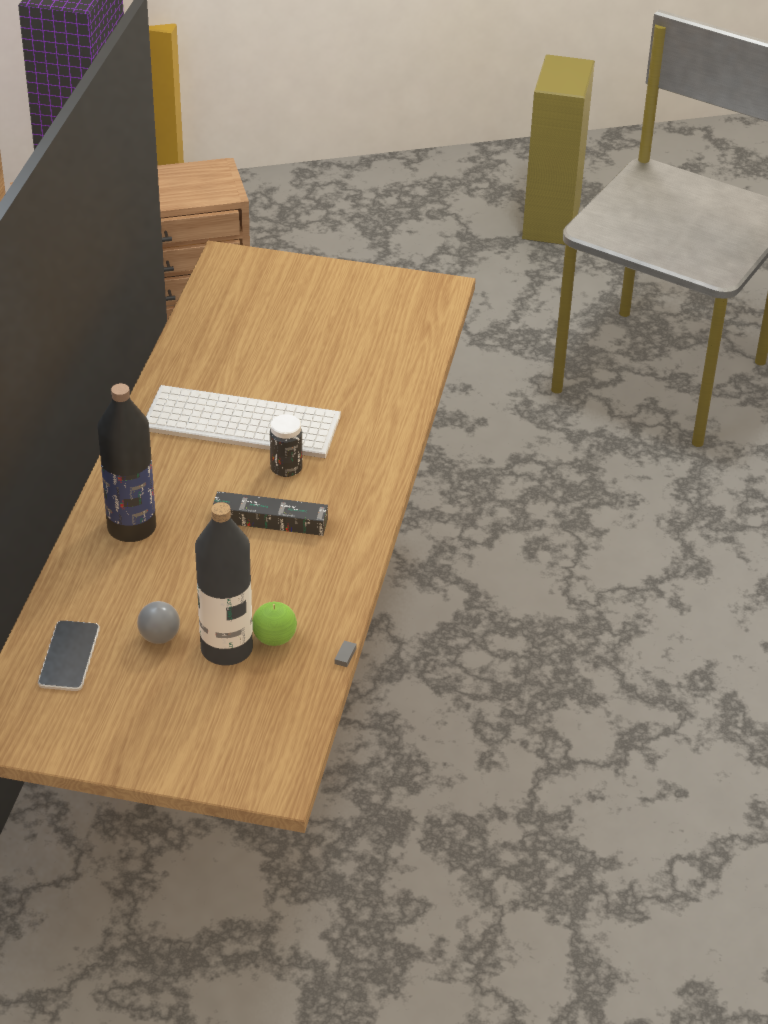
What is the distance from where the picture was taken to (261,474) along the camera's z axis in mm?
3679

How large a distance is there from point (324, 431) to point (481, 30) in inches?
85.32

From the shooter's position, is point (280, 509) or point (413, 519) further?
point (413, 519)

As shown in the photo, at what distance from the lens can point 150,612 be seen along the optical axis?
3305mm

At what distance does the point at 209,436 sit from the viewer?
12.265ft

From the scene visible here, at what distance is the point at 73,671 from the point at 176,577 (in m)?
0.28

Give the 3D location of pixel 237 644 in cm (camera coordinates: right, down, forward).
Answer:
(-24.2, 21.9, 328.7)

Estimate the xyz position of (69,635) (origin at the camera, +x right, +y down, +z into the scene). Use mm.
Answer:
(-530, 208, 3345)

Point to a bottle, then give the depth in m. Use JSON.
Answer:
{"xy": [224, 589], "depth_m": 3.195}

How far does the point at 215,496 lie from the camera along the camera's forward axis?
3576 millimetres

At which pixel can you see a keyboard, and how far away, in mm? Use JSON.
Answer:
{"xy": [236, 419], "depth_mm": 3771}

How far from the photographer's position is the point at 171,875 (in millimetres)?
3762

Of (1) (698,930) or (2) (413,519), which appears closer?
(1) (698,930)

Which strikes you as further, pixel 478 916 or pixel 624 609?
pixel 624 609

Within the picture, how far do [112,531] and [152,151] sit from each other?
972mm

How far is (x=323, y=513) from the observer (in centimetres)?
354.7

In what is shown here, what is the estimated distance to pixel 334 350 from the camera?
3.97 metres

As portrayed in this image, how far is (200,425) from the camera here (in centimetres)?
375.5

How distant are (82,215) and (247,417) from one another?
0.49 m
